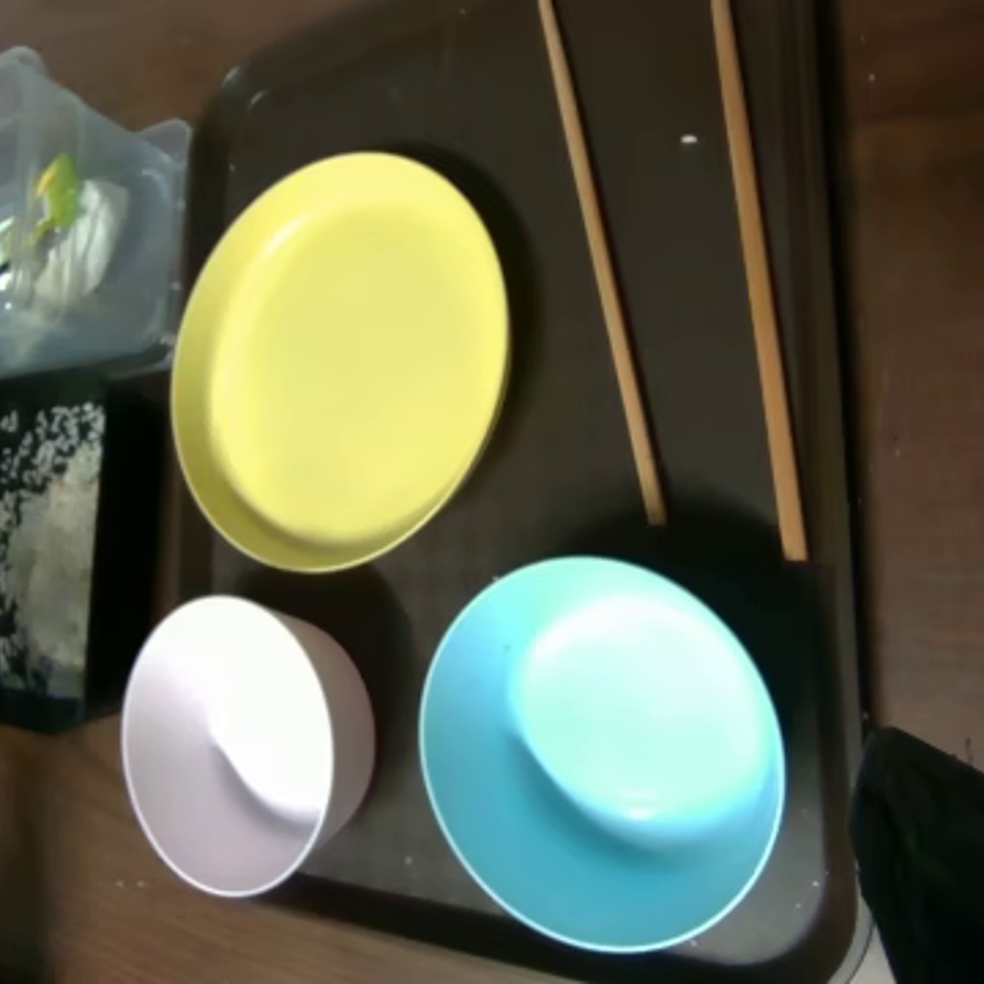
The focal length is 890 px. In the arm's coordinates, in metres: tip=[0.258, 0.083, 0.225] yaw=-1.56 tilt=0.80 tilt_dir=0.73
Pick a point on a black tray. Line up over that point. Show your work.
Black tray: at (414, 80)
Where the gripper would land: (801, 687)
Gap right in the image ≈ -0.146 m
Gap up in the image ≈ 0.261 m
Image right, in the arm's axes = (cos(yaw), sin(yaw)) = (cos(-1.56), sin(-1.56)) = (0.011, -1.000)
Image up, in the arm's axes = (-sin(yaw), cos(yaw)) = (1.000, 0.011)
Move = gap right · image right + gap up · image up = -0.146 · (0.011, -1.000) + 0.261 · (1.000, 0.011) = (0.259, 0.149) m
Target = tip + move = (0.258, 0.083) + (0.259, 0.149) = (0.517, 0.232) m
Length of the move = √(0.259² + 0.149²) = 0.299 m
Lined up to begin with (within 0.02 m)? 0.299 ≥ 0.02, so no
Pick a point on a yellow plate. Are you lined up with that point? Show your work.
Yellow plate: at (340, 359)
Where the gripper would land: (801, 687)
Gap right in the image ≈ -0.187 m
Gap up in the image ≈ 0.137 m
Image right, in the arm's axes = (cos(yaw), sin(yaw)) = (cos(-1.56), sin(-1.56)) = (0.011, -1.000)
Image up, in the arm's axes = (-sin(yaw), cos(yaw)) = (1.000, 0.011)
Move = gap right · image right + gap up · image up = -0.187 · (0.011, -1.000) + 0.137 · (1.000, 0.011) = (0.135, 0.189) m
Target = tip + move = (0.258, 0.083) + (0.135, 0.189) = (0.393, 0.272) m
Length of the move = √(0.135² + 0.189²) = 0.232 m
Lined up (within 0.02 m)? 0.232 ≥ 0.02, so no
